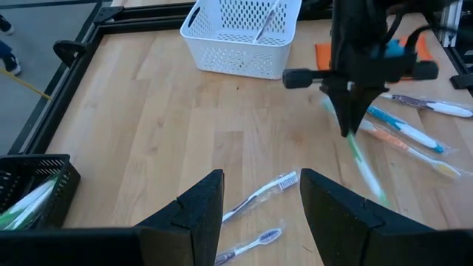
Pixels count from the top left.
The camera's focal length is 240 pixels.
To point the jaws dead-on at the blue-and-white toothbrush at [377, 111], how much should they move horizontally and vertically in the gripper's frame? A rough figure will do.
21 centimeters to the right; 4 centimeters down
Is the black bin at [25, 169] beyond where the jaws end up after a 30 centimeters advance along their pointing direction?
no
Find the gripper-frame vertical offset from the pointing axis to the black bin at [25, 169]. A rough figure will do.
12 centimeters down
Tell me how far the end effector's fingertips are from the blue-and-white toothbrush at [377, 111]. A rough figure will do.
around 34 centimeters
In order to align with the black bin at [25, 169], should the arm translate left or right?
left
